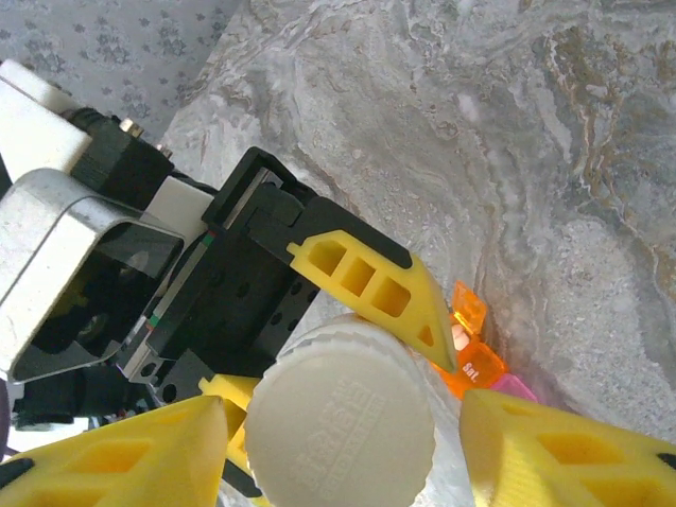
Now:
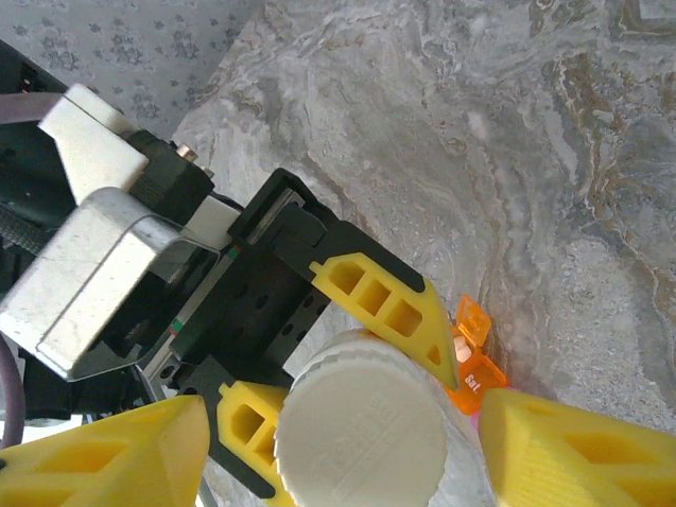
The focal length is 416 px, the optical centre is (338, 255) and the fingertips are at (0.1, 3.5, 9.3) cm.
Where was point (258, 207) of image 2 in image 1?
[232, 189]
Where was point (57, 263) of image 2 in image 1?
out of view
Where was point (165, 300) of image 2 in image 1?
[131, 293]
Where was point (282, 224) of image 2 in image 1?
[257, 205]
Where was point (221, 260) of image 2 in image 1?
[196, 248]
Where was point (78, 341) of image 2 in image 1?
[15, 337]
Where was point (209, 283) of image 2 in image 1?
[185, 273]
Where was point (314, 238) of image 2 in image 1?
[291, 217]
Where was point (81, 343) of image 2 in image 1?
[18, 340]
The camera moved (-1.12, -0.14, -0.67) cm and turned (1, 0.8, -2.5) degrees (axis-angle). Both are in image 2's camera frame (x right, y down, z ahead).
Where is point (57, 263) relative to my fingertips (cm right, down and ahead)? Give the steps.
Match in image 1: out of view, so can't triangulate
Depth by eye ≈ 9.3 cm
Right of the camera = (x - centre x) * depth / focal length = (57 - 338) * 9.3 / 416 = -6.3 cm
Down from the camera = (y - centre y) * depth / focal length = (263 - 255) * 9.3 / 416 = 0.2 cm
From the fingertips = (right, down, depth) - fingertips = (-6.3, 0.2, 9.3) - (0.1, 3.5, 9.3) = (-6.4, -3.3, 0.0) cm
If I closed now, would that point be between the fingertips? no
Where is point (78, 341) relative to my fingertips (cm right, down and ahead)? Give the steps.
Match in image 1: (15, 337)
Lens distortion: small
Without the rotation = (15, 337) rotated by (-1, -0.8, 2.5) degrees = (1, 331)
Disparity in x = 1 - 78 = -77 px
Pixels from centre = 1 - 338 = -337 px
Depth = (focal length * move right - pixels from centre * move ahead) / disparity = (416 * (-1.12) - (-337) * (-0.67)) / (-77) = (-465.92 - 225.79) / (-77) = -691.71 / (-77) = 9.0 cm
Right of the camera = (x - centre x) * depth / focal length = (78 - 338) * 9.0 / 416 = -5.6 cm
Down from the camera = (y - centre y) * depth / focal length = (341 - 255) * 9.0 / 416 = 1.9 cm
From the fingertips = (right, down, depth) - fingertips = (-5.6, 1.9, 9.0) - (0.1, 3.5, 9.3) = (-5.7, -1.6, -0.3) cm
If I closed now, would that point be between the fingertips? no
